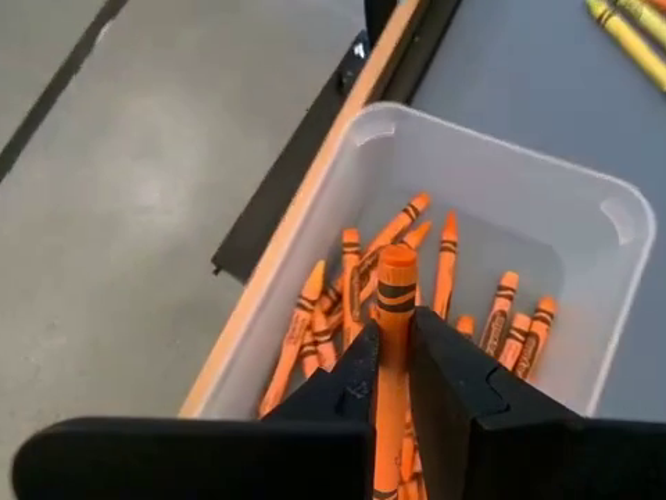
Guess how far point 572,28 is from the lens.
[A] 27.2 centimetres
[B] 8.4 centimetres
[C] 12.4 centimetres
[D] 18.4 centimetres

[A] 27.2 centimetres

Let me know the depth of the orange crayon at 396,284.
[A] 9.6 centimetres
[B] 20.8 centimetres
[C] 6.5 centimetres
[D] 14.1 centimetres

[A] 9.6 centimetres

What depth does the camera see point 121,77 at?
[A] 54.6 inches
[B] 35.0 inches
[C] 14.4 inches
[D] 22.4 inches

[A] 54.6 inches

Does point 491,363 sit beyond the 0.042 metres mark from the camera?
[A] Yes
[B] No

[A] Yes

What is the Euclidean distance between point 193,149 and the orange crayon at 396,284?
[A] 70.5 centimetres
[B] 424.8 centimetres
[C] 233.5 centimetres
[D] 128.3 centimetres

[D] 128.3 centimetres

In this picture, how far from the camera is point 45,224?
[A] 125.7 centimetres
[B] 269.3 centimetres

[A] 125.7 centimetres

